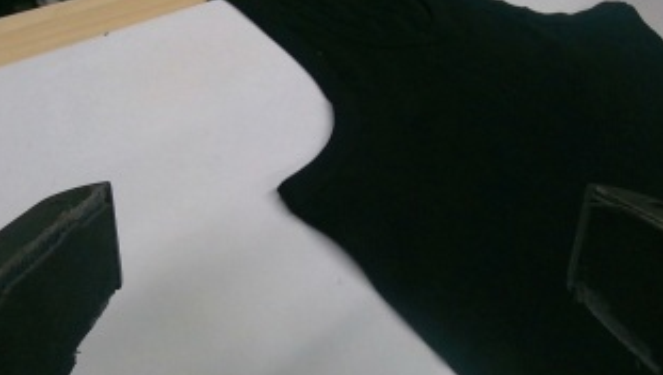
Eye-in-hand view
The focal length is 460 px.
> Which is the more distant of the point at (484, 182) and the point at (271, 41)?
the point at (271, 41)
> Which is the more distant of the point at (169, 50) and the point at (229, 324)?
the point at (169, 50)
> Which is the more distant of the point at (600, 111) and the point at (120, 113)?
the point at (600, 111)
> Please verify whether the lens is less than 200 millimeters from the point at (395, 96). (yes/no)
no
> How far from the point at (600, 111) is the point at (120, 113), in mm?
327 millimeters
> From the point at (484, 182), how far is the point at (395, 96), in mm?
85 millimeters
